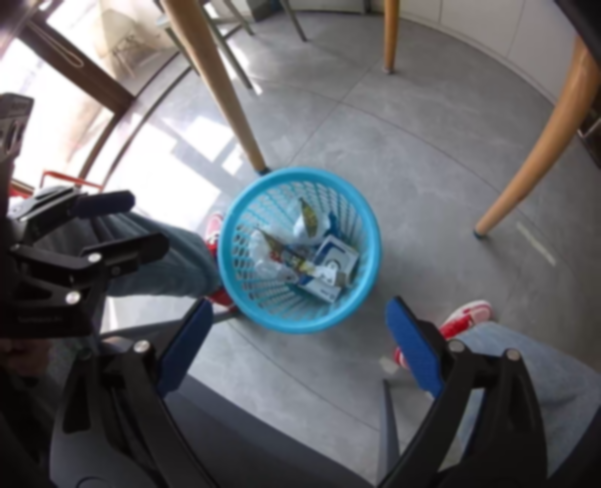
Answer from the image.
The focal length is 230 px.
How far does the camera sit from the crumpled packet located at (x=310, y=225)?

45.4 cm.

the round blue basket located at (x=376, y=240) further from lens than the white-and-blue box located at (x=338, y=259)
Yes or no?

No.

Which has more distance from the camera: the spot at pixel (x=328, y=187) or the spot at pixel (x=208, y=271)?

The spot at pixel (x=208, y=271).

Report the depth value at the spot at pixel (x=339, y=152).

65.1 cm.

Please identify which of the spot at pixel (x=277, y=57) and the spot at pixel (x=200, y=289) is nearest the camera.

The spot at pixel (x=200, y=289).

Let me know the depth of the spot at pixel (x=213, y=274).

47.8 cm.

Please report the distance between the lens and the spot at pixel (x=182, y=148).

83.6 cm.

